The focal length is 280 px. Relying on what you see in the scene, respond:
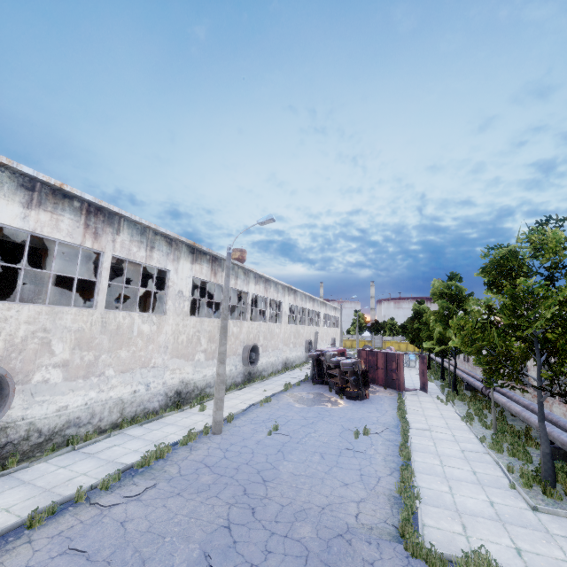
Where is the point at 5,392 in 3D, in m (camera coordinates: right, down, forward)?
(-8.95, 3.52, 9.13)

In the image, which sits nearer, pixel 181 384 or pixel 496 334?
pixel 496 334

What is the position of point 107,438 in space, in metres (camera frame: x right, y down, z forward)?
(-7.44, 6.58, 11.99)

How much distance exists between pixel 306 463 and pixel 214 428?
467 cm

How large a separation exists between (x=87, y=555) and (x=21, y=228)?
10.1 meters

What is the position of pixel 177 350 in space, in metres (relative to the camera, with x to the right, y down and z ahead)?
(-6.35, 4.01, 17.02)

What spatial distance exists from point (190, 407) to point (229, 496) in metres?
9.51

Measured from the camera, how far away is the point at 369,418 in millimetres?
16125

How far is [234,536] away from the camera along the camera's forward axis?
21.9 feet

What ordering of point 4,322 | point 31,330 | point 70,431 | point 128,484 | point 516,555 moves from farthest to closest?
point 70,431, point 31,330, point 4,322, point 128,484, point 516,555

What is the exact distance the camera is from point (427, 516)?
7.64m

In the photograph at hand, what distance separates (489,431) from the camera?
14758 mm

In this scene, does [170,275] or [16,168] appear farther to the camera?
[170,275]

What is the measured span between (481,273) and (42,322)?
16742mm

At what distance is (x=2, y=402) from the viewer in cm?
906

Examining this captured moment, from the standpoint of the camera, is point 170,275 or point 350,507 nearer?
point 350,507

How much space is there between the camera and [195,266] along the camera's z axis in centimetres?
1872

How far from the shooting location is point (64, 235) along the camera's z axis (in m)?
11.3

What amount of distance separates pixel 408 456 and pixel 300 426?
5277 millimetres

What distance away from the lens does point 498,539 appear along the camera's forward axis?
6.88 m

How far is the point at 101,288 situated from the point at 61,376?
3.80 metres

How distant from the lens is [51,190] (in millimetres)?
10930

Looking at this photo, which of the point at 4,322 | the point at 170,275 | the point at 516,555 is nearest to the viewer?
the point at 516,555
